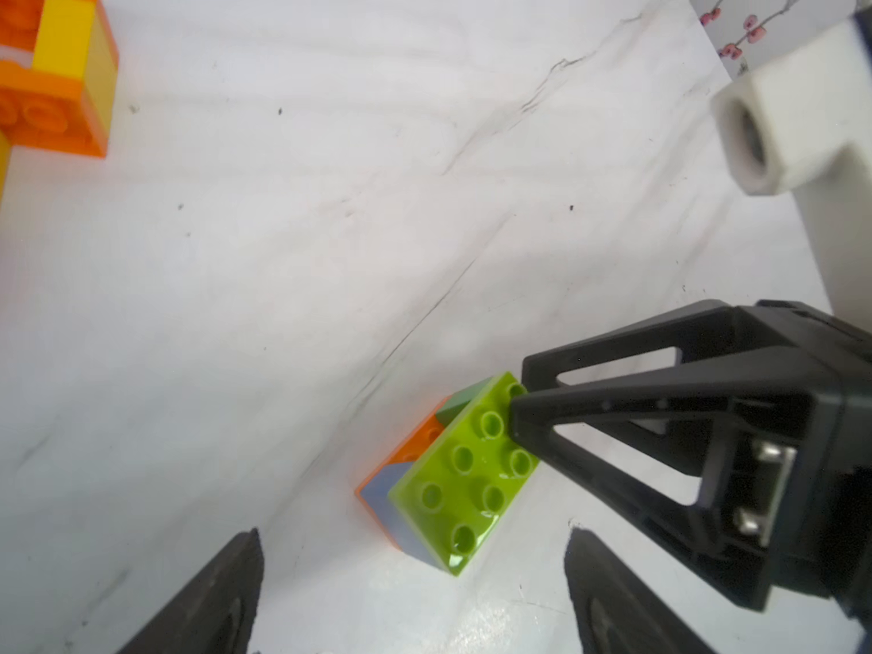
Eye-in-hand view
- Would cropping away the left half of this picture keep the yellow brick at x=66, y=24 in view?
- No
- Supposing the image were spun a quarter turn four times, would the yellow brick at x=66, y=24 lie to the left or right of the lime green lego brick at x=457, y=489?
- Left
